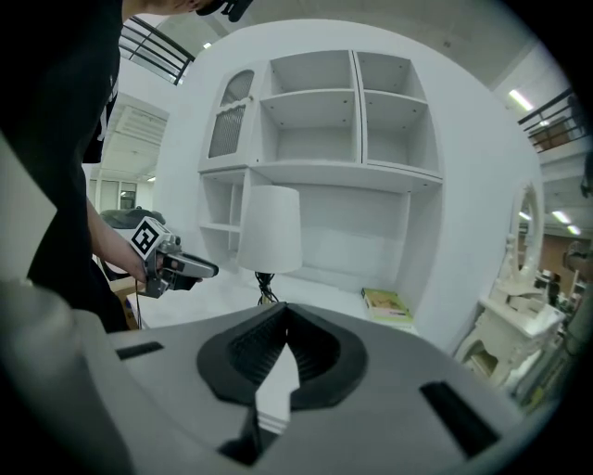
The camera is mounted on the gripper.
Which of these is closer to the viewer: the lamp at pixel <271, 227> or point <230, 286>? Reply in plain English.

Looking at the lamp at pixel <271, 227> and point <230, 286>, what sits nearer the lens is the lamp at pixel <271, 227>.

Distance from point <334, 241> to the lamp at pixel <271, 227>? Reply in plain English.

Measured point to point, the lamp at pixel <271, 227> and point <334, 241> are 18.6 inches apart.

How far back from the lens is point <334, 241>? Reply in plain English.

The distance between the camera and point <334, 241> comes out to 26.7 inches.

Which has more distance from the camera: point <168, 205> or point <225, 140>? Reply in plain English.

For point <225, 140> versus point <168, 205>, the deeper object is point <168, 205>.

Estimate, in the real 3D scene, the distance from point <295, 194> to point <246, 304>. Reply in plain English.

The direct distance between point <295, 194> and point <246, 304> works out to 16.4 inches.

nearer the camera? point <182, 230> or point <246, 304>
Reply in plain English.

Checking point <182, 230> against point <246, 304>, the one with less depth is point <246, 304>.

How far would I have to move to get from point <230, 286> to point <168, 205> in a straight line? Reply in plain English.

Between point <230, 286> and point <168, 205>, the distance is 39.2 inches.

